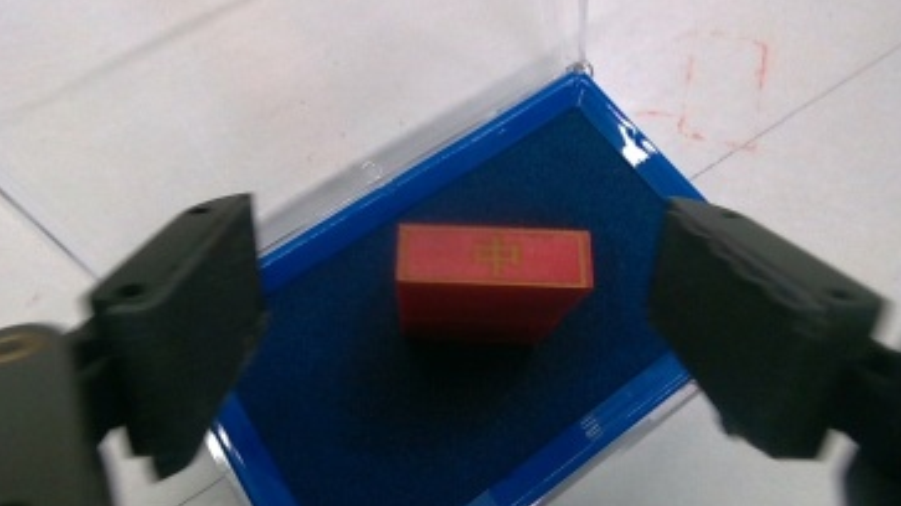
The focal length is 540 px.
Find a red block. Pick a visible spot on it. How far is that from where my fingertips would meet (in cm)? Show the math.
Where the fingertips would meet: pixel (443, 254), depth ≈ 10.8 cm
Red block: pixel (495, 281), depth ≈ 9.9 cm
Forward = object depth − fingertip depth = 9.9 − 10.8 = -0.9 cm
Right of the fingertips ≈ 0.9 cm
Down from the fingertips ≈ 0.5 cm
Total distance = √(forward² + right² + down²) = √((-0.9)² + 0.9² + 0.5²) = 1.4 cm
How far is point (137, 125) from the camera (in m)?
0.167
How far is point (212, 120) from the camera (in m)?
0.168
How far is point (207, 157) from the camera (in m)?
0.163
